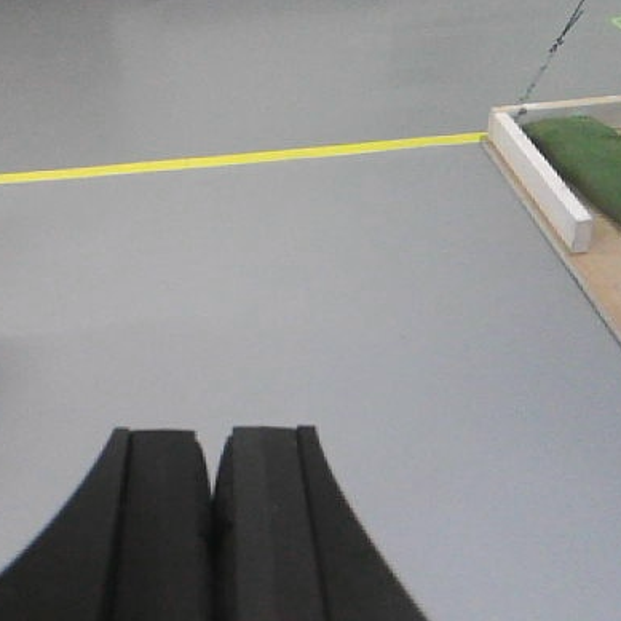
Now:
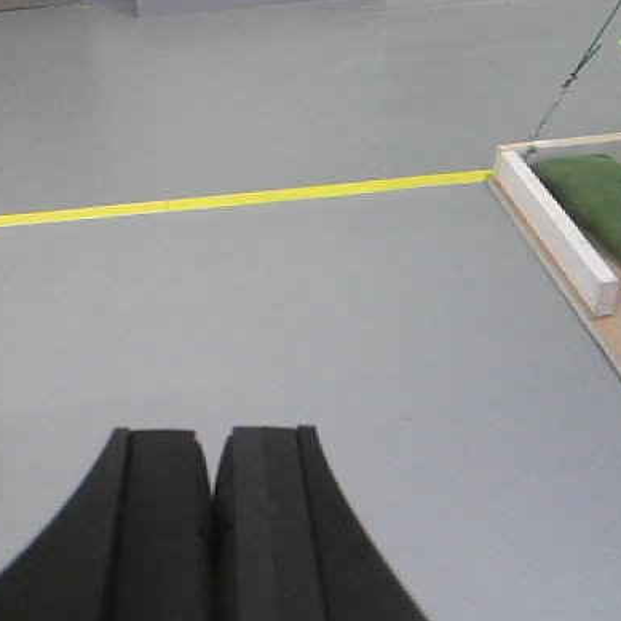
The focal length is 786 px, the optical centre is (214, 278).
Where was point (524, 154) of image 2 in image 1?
[515, 115]
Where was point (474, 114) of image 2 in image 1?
[473, 84]
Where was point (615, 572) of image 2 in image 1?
[575, 454]
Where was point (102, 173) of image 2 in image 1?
[127, 135]
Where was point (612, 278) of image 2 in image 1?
[587, 217]
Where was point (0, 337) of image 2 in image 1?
[38, 272]
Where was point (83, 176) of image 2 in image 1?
[109, 138]
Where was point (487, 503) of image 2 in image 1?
[467, 402]
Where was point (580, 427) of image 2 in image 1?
[553, 342]
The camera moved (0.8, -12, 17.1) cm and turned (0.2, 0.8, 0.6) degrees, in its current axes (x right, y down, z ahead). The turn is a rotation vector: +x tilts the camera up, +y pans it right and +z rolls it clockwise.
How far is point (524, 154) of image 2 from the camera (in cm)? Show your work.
In image 1: (515, 115)
Lens distortion: small
Corrected for the turn = (515, 115) rotated by (-0.2, -0.8, -0.6) degrees = (501, 116)
Disparity in y = 116 - 154 = -38 px
Pixels from centre = 116 - 278 = -162 px
Depth = (focal length × move down - pixels from centre × move ahead) / disparity = (786 × (-12) - (-162) × 17.1) / (-38) = (-9432 - (-2770.2)) / (-38) = -6661.8 / (-38) = 175.3 cm
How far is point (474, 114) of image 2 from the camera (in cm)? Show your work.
In image 1: (473, 84)
Lens distortion: small
Corrected for the turn = (473, 84) rotated by (-0.2, -0.8, -0.6) degrees = (459, 85)
Disparity in y = 85 - 114 = -29 px
Pixels from centre = 85 - 278 = -193 px
Depth = (focal length × move down - pixels from centre × move ahead) / disparity = (786 × (-12) - (-193) × 17.1) / (-29) = (-9432 - (-3300.3)) / (-29) = -6131.7 / (-29) = 211.4 cm
